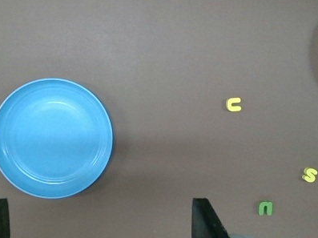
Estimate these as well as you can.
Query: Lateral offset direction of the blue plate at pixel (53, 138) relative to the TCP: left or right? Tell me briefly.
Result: The blue plate at pixel (53, 138)? left.
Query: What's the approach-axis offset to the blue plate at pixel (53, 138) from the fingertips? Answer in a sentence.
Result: The blue plate at pixel (53, 138) is 0.357m ahead.
